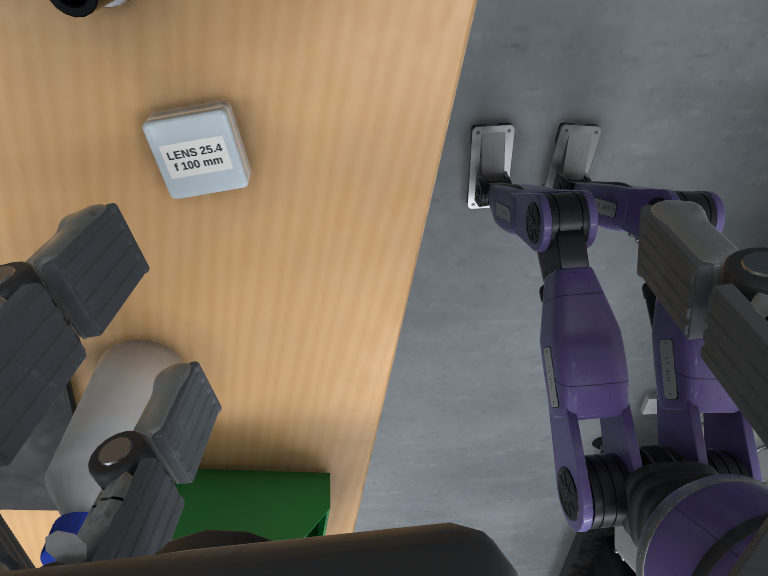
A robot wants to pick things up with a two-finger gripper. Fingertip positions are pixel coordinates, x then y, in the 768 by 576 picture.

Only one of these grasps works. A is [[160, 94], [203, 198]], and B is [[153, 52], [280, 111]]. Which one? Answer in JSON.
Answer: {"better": "A", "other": "slips"}

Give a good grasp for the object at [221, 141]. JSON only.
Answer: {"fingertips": [[145, 156], [258, 136]]}

